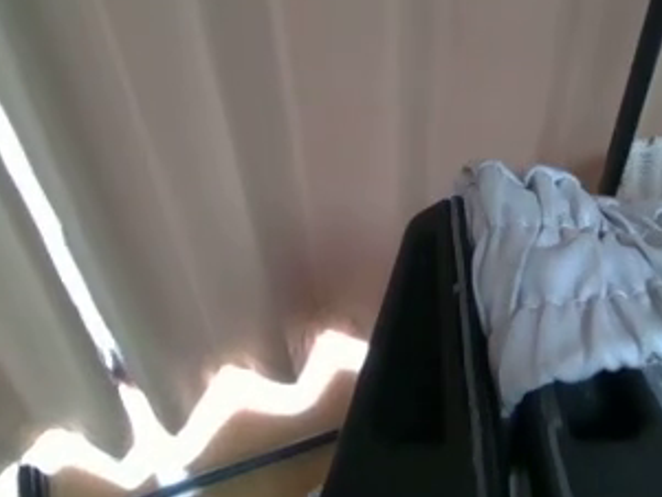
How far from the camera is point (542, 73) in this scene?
2.924 feet

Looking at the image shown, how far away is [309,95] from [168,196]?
0.205 m

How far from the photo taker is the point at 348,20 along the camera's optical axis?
0.777 m

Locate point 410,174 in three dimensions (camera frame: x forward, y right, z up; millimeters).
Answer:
(942, 105, 97)

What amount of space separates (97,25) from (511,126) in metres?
0.510

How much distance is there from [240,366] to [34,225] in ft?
1.314

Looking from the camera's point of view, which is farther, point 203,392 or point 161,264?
point 203,392

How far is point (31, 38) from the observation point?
27.43 inches

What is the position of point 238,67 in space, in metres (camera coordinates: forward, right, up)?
(0.777, -0.095, 0.191)

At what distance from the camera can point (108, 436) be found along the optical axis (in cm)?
110.1

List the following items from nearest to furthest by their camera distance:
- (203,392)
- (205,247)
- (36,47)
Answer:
(36,47) < (205,247) < (203,392)

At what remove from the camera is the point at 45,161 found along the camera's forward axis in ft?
2.579

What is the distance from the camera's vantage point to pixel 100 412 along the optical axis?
106.4cm

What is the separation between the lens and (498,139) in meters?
0.945

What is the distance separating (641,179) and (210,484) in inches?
29.71

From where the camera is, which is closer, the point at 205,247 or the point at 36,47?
the point at 36,47

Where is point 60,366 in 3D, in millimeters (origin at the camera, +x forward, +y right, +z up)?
(991, -350, -154)

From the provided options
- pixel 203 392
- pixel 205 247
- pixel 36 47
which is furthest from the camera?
pixel 203 392

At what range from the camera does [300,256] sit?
1010 mm

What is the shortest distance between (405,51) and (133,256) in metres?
0.411

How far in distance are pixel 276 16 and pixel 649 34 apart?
0.372 m

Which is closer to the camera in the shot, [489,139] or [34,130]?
[34,130]

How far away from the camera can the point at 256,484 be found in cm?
109.6
